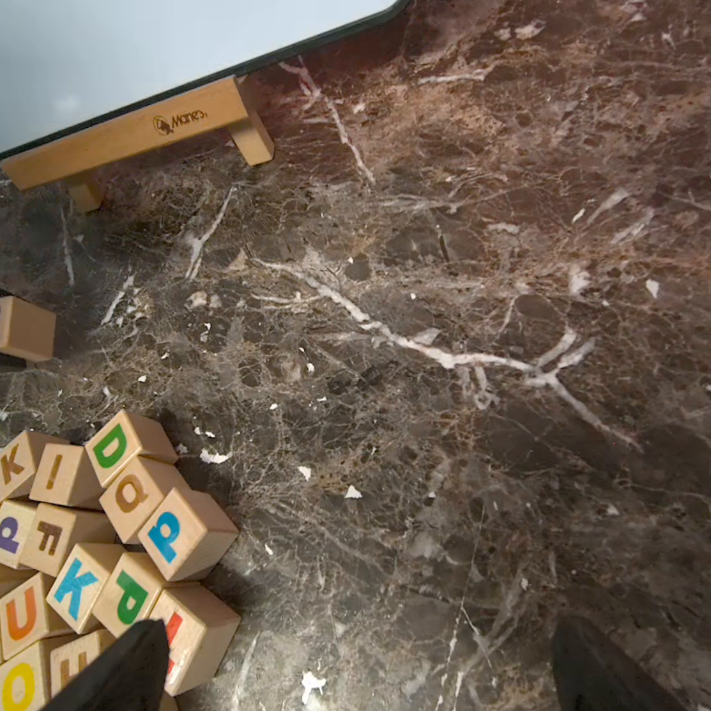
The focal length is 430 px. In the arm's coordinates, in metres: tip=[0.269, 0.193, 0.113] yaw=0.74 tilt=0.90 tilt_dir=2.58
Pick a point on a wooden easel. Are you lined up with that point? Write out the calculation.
Wooden easel: pixel (130, 136)
Going straight down, the gripper lands at: (428, 613)
Error right in the picture ≈ -0.164 m
Error up in the picture ≈ 0.253 m
Picture right, in the arm's axes = (cos(yaw), sin(yaw)) = (cos(0.74), sin(0.74)) = (0.738, 0.674)
Picture up, in the arm's axes = (-sin(yaw), cos(yaw)) = (-0.674, 0.738)
Move = error right · picture right + error up · picture up = -0.164 · (0.738, 0.674) + 0.253 · (-0.674, 0.738) = (-0.292, 0.076) m
Target = tip + move = (0.269, 0.193) + (-0.292, 0.076) = (-0.023, 0.269) m
Length of the move = √((-0.292)² + 0.076²) = 0.302 m
Lined up (within 0.02 m)? 0.302 ≥ 0.02, so no
